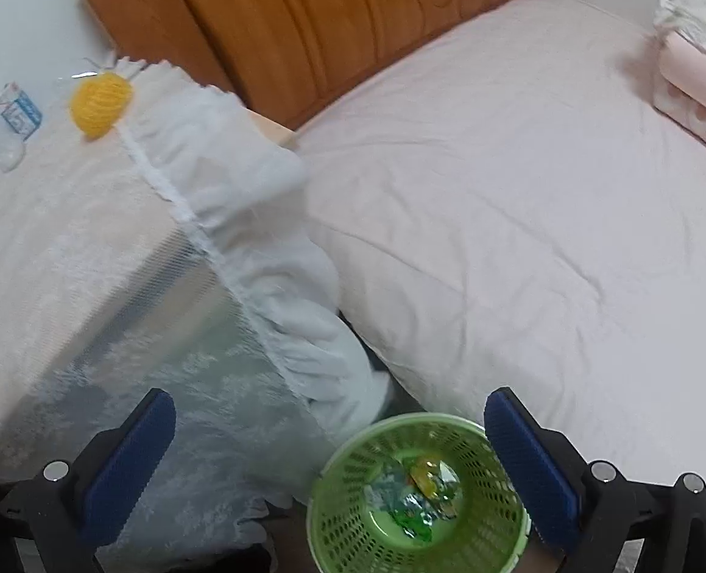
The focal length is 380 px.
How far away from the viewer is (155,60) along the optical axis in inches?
18.82

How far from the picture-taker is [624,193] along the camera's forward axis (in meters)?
0.548

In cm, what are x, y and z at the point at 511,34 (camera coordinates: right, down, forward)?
(46.3, -71.1, 82.3)

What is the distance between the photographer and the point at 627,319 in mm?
450

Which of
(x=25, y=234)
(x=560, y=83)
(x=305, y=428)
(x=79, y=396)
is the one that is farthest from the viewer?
(x=560, y=83)

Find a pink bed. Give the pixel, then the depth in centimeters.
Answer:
[543,227], 54.1 centimeters

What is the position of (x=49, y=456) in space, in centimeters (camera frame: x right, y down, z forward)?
(-27.4, 15.8, 23.3)

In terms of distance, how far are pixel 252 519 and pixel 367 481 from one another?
0.312m

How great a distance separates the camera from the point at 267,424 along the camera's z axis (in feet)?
1.350

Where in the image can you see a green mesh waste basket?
(418, 513)

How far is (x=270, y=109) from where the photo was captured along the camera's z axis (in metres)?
0.659

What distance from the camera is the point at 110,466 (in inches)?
2.56

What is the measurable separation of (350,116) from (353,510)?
742 millimetres

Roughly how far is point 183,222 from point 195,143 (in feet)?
0.198

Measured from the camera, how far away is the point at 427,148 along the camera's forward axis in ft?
2.120

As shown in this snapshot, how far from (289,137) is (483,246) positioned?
14.95 inches

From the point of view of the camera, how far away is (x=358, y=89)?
76.0 cm

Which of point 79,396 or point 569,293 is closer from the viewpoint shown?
point 79,396

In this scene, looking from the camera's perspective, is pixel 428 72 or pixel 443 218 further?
pixel 428 72
